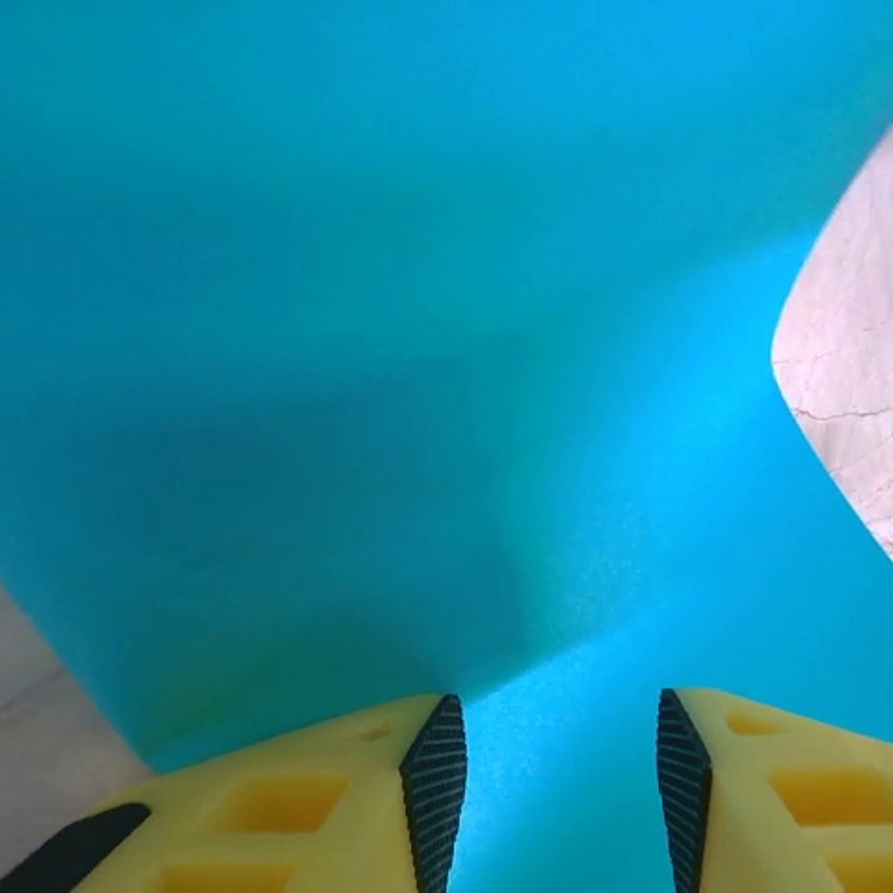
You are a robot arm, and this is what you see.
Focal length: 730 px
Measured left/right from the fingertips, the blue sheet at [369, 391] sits 0.7 inches to the left.
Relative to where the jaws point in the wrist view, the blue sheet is 1.8 inches up.
